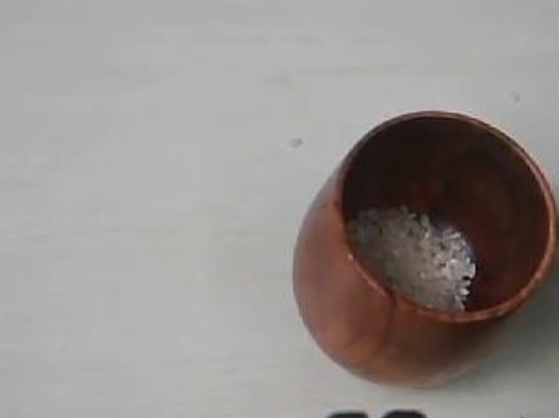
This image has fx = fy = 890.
- range to the surface at (299, 338): 0.307 m
- the surface at (108, 206) observed depth: 0.320 m
- camera depth of the surface at (426, 157): 0.279 m
